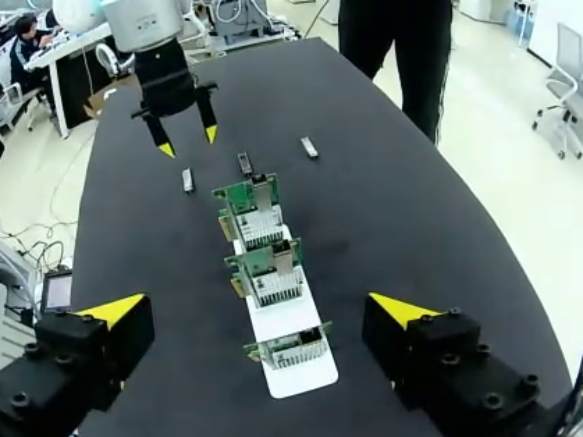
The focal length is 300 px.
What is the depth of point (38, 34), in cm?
180.3
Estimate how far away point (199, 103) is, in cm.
41.9
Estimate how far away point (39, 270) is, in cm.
129.2
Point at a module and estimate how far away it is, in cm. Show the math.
Location: (251, 219)
Edge pixels: (219, 219), (280, 206)
Span in the image = sqrt((280 - 219)^2 + (219 - 206)^2) = 62 px
Actual span ≈ 6.7 cm
Depth = focal length * actual span / span in the image = 300 * 6.7 / 62 = 32.4 cm
